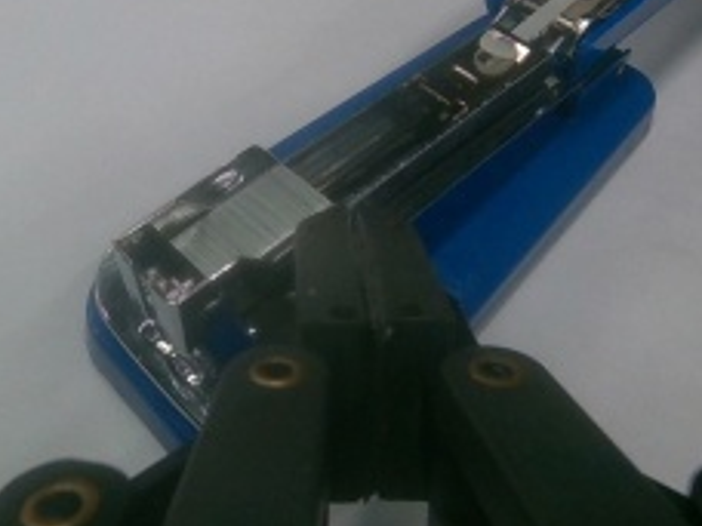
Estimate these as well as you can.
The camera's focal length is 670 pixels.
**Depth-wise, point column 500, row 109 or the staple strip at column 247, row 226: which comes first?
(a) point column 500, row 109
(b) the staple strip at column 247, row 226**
b

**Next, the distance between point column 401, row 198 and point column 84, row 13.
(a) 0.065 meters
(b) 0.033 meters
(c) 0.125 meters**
c

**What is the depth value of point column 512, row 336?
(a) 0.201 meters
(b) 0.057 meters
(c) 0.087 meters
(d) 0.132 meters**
d

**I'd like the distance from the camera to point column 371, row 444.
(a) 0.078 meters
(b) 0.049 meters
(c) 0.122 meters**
a

